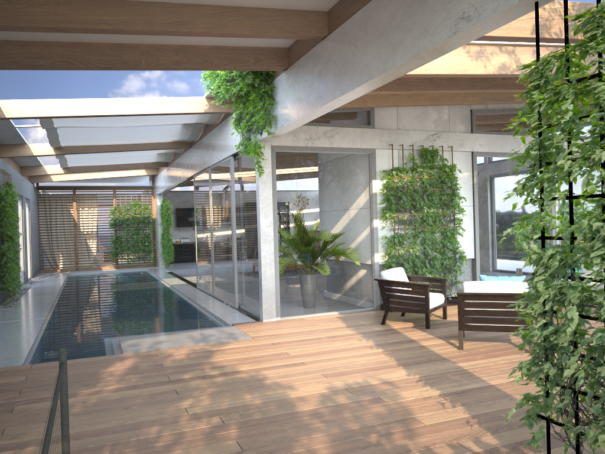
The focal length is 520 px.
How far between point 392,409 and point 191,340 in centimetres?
341

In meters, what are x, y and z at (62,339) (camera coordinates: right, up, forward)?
(-3.43, -1.60, 7.48)

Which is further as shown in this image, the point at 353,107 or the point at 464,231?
the point at 464,231

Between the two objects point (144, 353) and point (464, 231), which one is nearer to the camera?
point (144, 353)

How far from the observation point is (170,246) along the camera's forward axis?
18.3 metres

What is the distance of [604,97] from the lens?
8.55 feet

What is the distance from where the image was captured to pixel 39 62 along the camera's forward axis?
5.54 m

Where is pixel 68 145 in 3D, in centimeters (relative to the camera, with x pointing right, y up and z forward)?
(-527, 184, 1178)

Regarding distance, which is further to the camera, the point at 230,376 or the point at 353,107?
the point at 353,107

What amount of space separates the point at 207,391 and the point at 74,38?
392 centimetres

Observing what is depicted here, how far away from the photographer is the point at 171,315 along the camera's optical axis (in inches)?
363

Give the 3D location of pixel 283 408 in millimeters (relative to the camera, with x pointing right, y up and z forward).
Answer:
(-146, -1429, 4120)

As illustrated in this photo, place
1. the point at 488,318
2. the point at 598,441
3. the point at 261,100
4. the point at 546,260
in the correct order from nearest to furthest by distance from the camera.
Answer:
the point at 598,441 < the point at 546,260 < the point at 488,318 < the point at 261,100

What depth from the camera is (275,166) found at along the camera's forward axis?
7.96 metres

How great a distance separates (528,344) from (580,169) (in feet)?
3.46

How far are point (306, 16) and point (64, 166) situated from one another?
1173cm

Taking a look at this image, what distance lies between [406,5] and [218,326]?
554 centimetres

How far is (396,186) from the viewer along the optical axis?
8.63 meters

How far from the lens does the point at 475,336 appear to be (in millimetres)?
6446

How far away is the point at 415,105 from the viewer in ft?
27.5

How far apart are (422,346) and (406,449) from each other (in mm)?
2817

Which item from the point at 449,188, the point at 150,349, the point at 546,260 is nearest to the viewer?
the point at 546,260

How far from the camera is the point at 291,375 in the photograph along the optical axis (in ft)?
16.5
